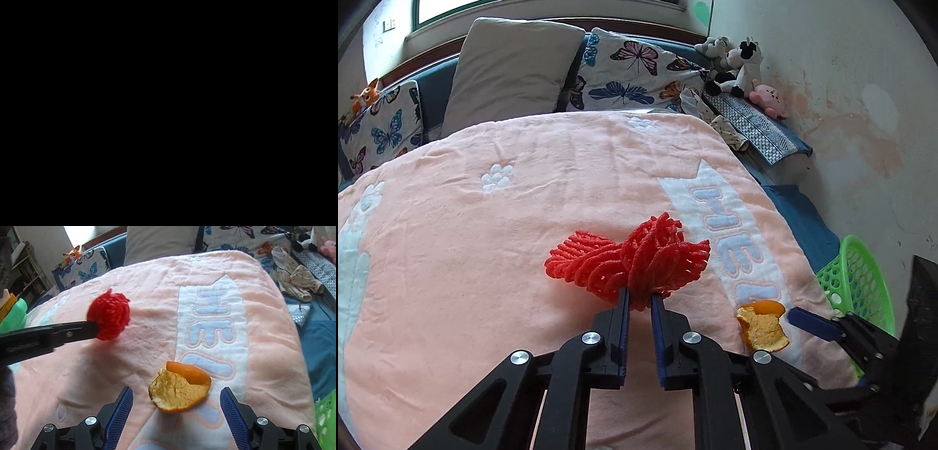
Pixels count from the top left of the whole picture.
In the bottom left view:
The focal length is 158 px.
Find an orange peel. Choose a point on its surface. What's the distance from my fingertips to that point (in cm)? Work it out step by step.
Where the fingertips would meet: pixel (177, 392), depth ≈ 12.9 cm
Orange peel: pixel (179, 388), depth ≈ 13.0 cm
Forward = object depth - fingertip depth = 13.0 - 12.9 = 0.1 cm
Right of the fingertips ≈ 0.1 cm
Down from the fingertips ≈ -0.3 cm
Straight-line distance = sqrt(forward^2 + right^2 + down^2) = sqrt(0.1^2 + 0.1^2 + (-0.3)^2) = 0.3 cm
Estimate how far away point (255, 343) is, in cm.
15.4
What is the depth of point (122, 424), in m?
0.089
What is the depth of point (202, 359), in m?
0.161
